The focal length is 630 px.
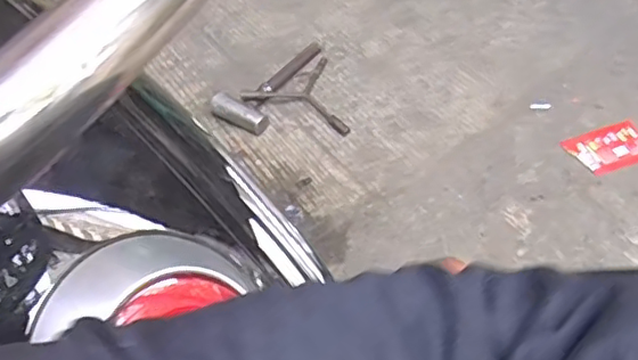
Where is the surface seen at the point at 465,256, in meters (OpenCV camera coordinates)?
(0.247, 0.129, 1.068)

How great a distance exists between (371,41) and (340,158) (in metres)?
0.367

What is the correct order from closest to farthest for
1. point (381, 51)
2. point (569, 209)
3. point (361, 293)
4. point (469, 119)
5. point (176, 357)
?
point (176, 357) → point (361, 293) → point (569, 209) → point (469, 119) → point (381, 51)

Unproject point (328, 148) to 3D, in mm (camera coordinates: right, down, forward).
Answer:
(19, -62, 1263)

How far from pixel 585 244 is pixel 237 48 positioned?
880mm

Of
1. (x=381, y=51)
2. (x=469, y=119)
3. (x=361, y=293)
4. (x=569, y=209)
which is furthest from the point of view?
(x=381, y=51)

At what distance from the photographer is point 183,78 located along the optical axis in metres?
1.474

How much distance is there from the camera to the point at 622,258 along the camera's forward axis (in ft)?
3.478

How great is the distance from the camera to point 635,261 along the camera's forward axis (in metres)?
1.053

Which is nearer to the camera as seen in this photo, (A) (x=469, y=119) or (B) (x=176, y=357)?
(B) (x=176, y=357)

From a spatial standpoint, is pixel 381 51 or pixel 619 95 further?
pixel 381 51

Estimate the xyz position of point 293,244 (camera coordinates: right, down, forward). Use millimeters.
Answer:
(-18, 46, 455)

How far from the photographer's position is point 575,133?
1259mm

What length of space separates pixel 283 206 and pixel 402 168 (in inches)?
9.63

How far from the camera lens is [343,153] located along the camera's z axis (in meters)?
1.252

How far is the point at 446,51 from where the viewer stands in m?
1.413

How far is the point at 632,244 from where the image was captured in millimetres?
1077

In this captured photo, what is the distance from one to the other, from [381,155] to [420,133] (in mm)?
103

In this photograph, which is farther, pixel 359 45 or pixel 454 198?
pixel 359 45

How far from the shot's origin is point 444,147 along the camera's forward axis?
125.8cm

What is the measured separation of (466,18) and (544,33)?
0.592 feet

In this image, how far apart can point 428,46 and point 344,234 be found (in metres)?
0.518

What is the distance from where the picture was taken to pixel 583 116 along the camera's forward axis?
1279 mm
